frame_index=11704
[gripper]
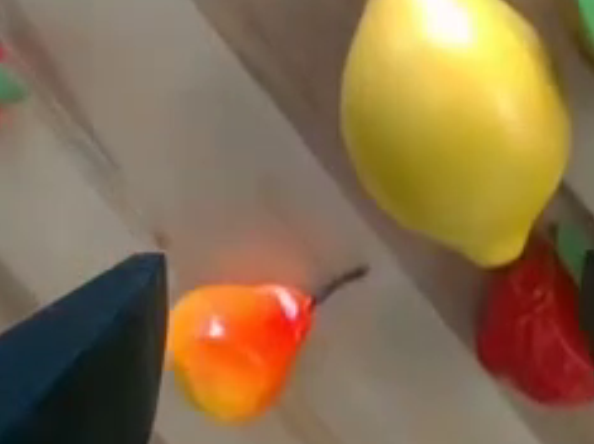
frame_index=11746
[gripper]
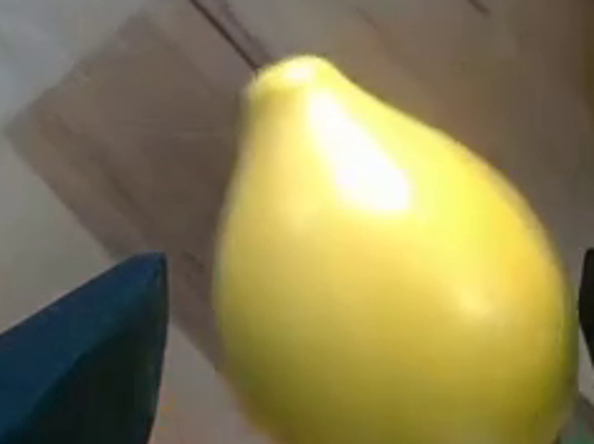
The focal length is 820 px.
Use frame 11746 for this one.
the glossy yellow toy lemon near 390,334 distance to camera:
8 cm
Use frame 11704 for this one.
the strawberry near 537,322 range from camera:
16 cm
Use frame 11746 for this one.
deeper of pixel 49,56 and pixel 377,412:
pixel 49,56
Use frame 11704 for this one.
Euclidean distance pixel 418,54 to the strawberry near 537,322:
6 cm
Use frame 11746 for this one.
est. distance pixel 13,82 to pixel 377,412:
7 cm
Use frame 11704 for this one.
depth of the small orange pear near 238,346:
19 cm
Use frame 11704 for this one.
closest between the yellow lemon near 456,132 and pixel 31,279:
the yellow lemon near 456,132
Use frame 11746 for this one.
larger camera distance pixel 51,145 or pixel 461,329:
pixel 51,145
